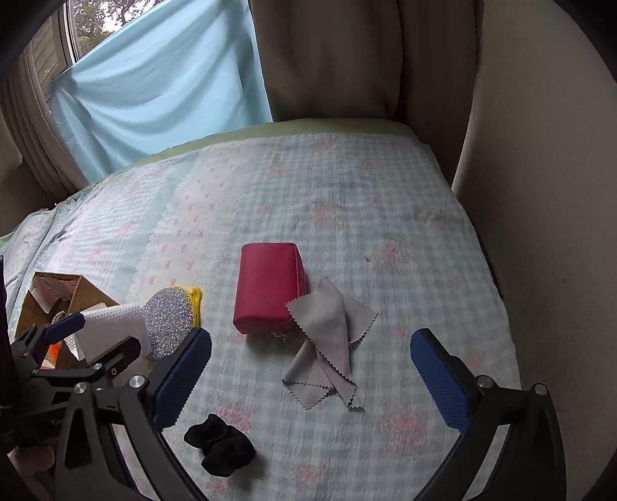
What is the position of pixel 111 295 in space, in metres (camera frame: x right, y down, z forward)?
(-0.355, 0.056, 0.312)

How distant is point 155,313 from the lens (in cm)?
26.2

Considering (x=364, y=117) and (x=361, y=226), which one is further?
(x=364, y=117)

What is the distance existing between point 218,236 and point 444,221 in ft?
1.118

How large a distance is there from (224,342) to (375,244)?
0.219m

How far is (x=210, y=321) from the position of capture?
26.5 centimetres

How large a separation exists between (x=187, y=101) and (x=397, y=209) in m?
0.904

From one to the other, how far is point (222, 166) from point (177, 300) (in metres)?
0.325

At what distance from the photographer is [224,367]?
0.230 metres

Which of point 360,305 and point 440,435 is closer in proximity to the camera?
point 440,435

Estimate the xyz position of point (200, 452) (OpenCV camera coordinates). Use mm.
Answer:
(-116, 202, 173)

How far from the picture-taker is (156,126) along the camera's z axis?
74.8 centimetres

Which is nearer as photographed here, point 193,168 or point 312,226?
point 312,226

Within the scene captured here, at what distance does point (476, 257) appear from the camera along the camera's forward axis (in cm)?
25.8

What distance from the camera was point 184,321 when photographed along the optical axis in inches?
9.88

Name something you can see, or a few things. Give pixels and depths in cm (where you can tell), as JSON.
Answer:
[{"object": "light blue sheet", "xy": [162, 89], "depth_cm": 60.9}, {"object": "bed", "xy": [347, 215], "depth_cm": 32.9}, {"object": "window", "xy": [92, 23]}]

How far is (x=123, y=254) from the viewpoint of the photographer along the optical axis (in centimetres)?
36.0

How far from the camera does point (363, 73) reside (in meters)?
0.425
